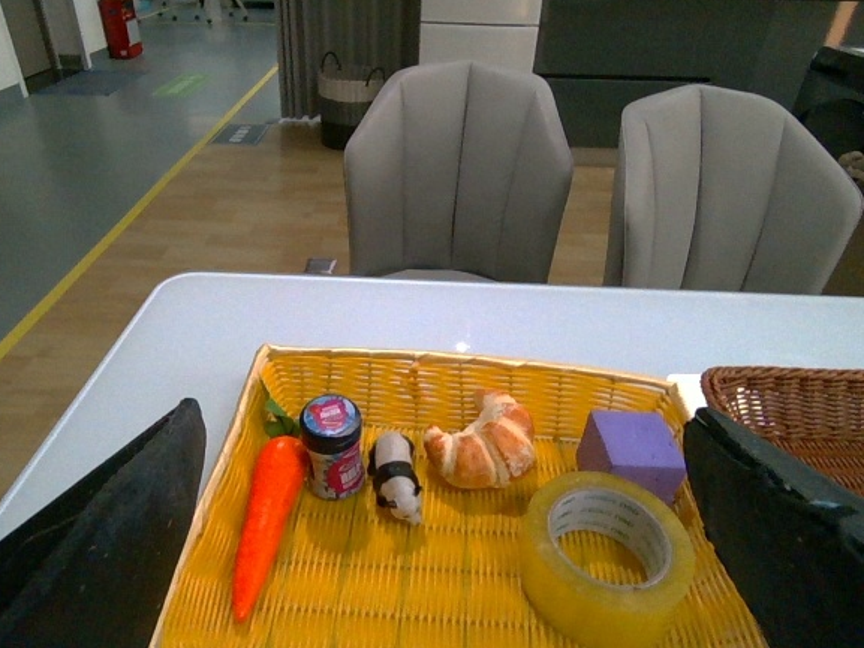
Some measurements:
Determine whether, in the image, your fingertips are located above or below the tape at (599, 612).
Above.

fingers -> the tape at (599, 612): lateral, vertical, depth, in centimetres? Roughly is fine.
13 centimeters right, 29 centimeters down, 14 centimeters forward.

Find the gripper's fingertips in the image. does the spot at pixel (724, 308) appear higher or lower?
Higher.

